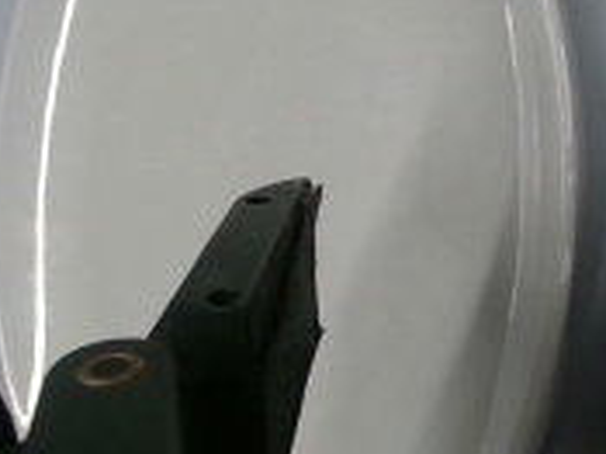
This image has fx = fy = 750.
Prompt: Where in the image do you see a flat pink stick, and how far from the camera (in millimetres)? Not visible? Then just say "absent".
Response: absent

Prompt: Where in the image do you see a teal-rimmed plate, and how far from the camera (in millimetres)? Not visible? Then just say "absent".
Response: absent

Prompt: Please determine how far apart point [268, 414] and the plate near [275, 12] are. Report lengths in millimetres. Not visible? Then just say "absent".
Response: Around 110 mm

